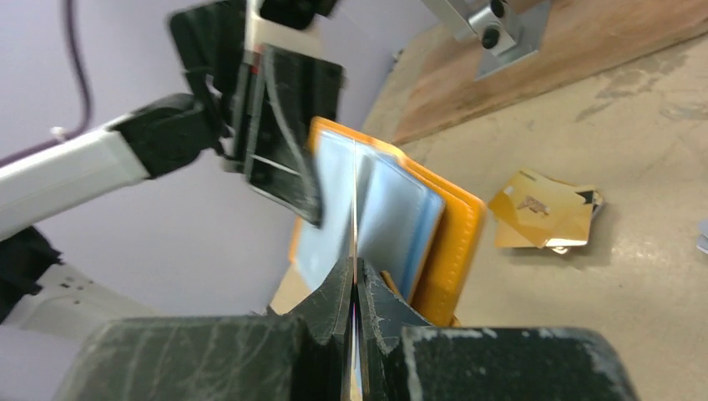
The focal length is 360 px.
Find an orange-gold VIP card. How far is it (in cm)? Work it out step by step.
Position in the image: (537, 202)
Endpoints: (523, 236), (562, 183)
Size in pixels = sqrt((562 - 523)**2 + (236 - 183)**2) = 66 px
Actual size ~ 5.8 cm
Distance from the camera = focal length * actual size / size in pixels = 360 * 5.8 / 66 = 31.6 cm
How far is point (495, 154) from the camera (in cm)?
43.3
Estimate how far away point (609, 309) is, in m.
0.255
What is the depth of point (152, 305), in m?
0.712
